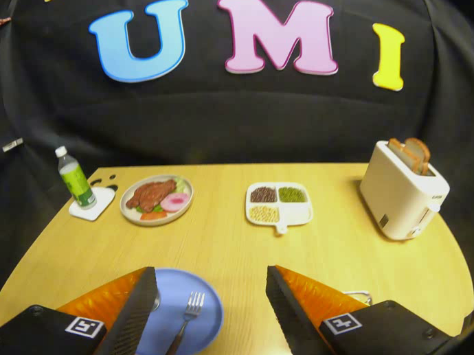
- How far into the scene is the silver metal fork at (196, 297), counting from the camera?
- It's 33.5 cm away.
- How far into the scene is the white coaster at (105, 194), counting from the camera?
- It's 65.5 cm away.
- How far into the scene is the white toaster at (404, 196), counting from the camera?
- It's 32.2 cm away.
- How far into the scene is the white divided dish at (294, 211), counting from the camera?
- It's 49.2 cm away.
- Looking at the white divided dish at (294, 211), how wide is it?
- Close to 16.3 cm.
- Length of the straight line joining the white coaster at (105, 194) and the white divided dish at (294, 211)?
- It's about 55.2 cm.
